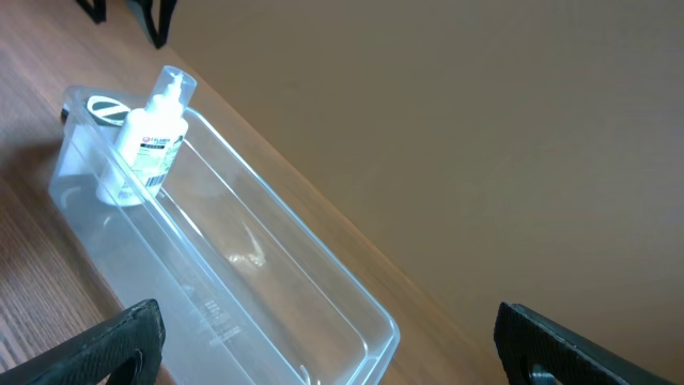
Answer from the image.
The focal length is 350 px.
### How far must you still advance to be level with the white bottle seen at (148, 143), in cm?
22

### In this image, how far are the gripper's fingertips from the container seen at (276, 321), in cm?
28

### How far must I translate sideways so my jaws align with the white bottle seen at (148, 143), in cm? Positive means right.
-17

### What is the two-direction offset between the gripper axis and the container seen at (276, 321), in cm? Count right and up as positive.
-6, -19

